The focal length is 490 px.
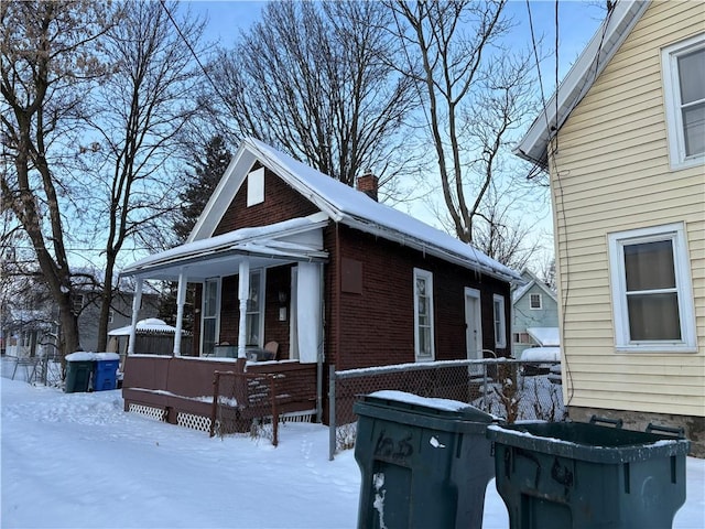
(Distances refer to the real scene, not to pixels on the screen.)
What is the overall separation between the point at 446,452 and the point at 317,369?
638cm

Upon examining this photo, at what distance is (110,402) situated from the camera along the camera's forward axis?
40.2 ft

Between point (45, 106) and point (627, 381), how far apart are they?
746 inches

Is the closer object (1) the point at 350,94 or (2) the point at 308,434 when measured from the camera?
(2) the point at 308,434

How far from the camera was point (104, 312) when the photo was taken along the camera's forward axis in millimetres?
18953

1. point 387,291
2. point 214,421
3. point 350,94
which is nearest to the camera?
point 214,421

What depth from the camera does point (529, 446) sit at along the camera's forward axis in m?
2.73

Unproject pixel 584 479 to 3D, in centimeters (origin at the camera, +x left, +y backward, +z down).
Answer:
(-119, -252, 111)

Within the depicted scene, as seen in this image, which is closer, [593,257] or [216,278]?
[593,257]

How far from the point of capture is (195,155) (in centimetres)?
2480

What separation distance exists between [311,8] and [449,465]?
993 inches

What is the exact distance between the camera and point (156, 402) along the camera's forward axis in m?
9.94

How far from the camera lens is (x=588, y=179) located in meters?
7.64

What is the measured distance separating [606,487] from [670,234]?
5.45 meters

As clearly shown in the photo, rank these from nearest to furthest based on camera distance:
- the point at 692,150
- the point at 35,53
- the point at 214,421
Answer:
the point at 692,150
the point at 214,421
the point at 35,53

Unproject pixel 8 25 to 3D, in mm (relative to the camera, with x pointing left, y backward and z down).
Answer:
(8710, -12391, -6034)

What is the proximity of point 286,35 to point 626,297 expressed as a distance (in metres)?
22.4

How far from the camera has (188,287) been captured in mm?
22891

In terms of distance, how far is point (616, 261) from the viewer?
7.14 meters

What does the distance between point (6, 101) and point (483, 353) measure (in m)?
17.3

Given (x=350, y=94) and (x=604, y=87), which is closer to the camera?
(x=604, y=87)

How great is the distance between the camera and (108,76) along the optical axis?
16.0 metres

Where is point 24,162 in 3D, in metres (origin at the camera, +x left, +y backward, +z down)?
(10.50, -15.70, -3.27)
